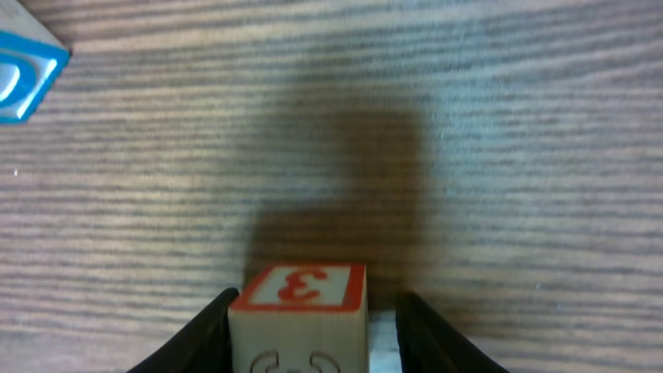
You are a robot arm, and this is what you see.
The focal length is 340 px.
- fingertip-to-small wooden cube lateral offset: Left: 6 millimetres.
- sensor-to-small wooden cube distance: 71 millimetres.
